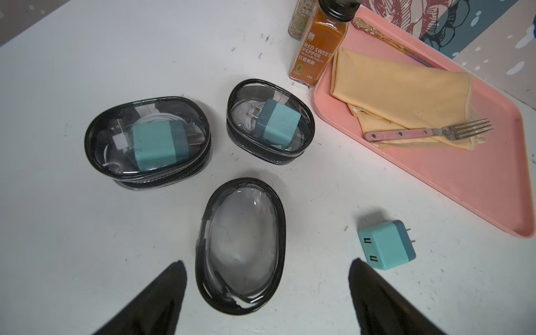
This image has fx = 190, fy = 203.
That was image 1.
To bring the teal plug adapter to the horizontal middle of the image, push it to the left.
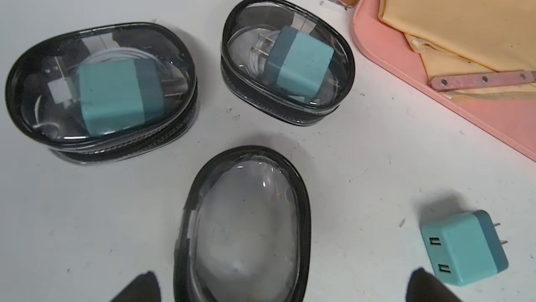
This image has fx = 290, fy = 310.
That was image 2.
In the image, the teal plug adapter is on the right.
